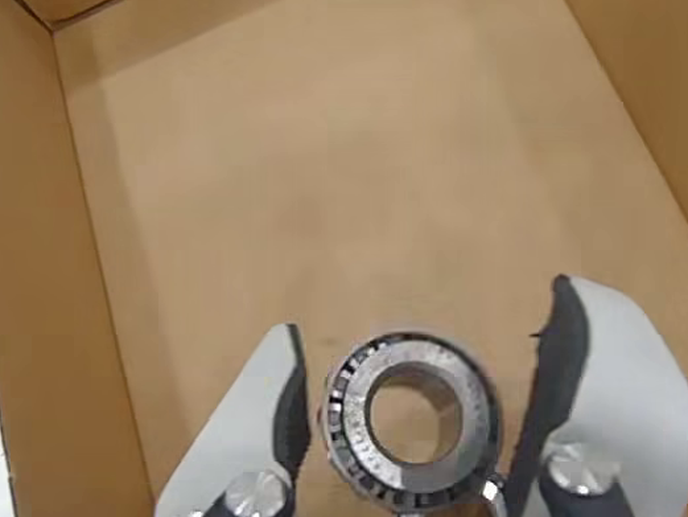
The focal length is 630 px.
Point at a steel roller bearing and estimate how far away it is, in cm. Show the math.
Location: (420, 362)
Edges: (389, 334), (433, 510)
Span in the image = sqrt((433 - 389)**2 + (510 - 334)**2) = 181 px
Real span ~ 3.5 cm
Distance = focal length * real span / span in the image = 630 * 3.5 / 181 = 12.2 cm
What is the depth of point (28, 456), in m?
0.162
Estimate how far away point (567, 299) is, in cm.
11.1
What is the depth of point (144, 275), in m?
0.228
